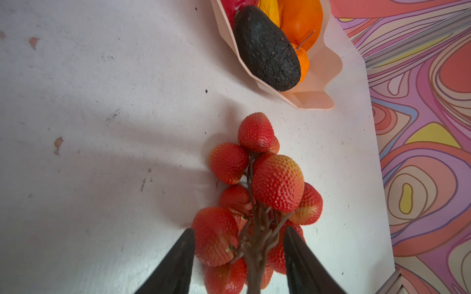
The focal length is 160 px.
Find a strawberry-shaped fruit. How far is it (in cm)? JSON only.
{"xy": [228, 156], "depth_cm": 15.0}
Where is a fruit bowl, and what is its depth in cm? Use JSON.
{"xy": [308, 96], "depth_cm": 23.1}
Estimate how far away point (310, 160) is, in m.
0.295
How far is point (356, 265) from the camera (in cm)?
34.7
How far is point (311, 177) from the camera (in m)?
0.288
